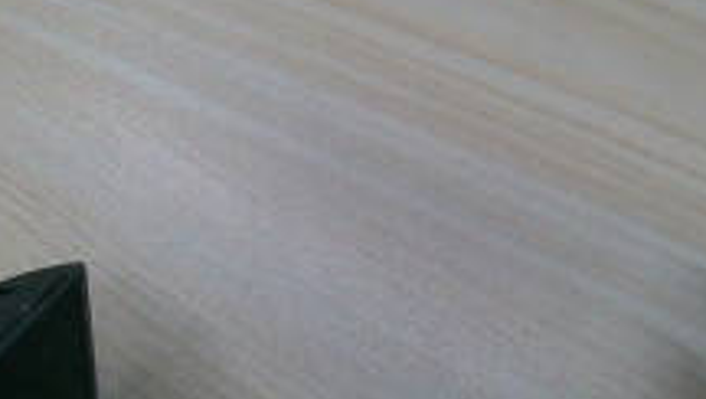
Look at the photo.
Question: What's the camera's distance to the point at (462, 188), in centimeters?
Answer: roughly 11.9 cm

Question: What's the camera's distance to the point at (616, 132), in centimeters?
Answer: roughly 12.5 cm

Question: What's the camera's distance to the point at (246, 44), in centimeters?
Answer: roughly 13.4 cm

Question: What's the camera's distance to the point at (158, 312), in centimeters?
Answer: roughly 10.7 cm

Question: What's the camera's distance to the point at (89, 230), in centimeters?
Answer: roughly 11.4 cm

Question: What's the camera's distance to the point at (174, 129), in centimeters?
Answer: roughly 12.4 cm

